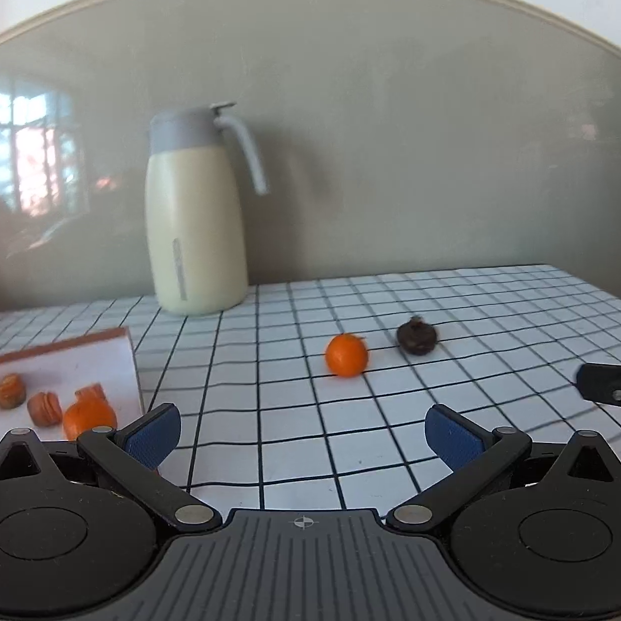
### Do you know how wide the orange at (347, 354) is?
Maybe 0.039 m.

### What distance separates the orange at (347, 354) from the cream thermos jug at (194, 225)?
Approximately 0.258 m.

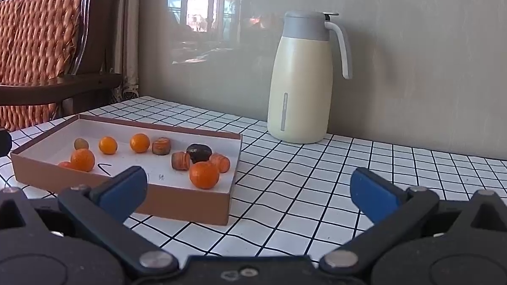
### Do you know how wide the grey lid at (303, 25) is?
Maybe 0.057 m.

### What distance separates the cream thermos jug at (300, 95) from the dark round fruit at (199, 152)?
Approximately 0.243 m.

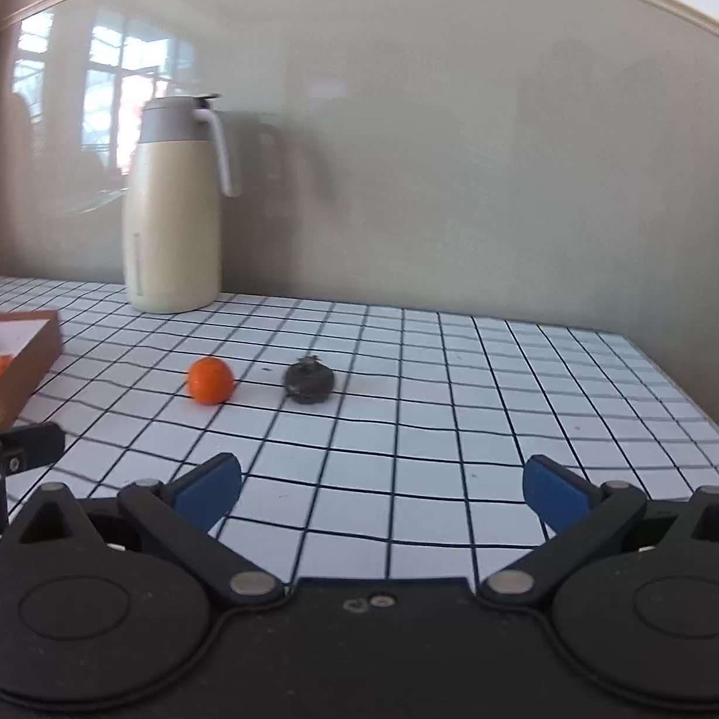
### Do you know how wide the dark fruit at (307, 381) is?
Maybe 0.041 m.

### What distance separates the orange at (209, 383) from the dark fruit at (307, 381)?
Approximately 0.080 m.

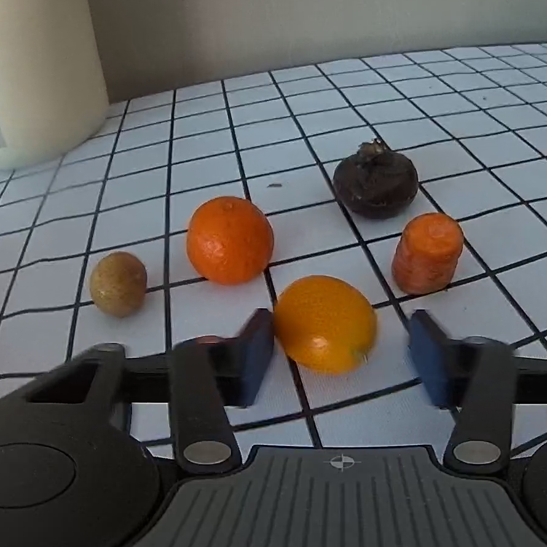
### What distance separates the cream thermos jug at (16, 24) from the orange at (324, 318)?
Approximately 0.312 m.

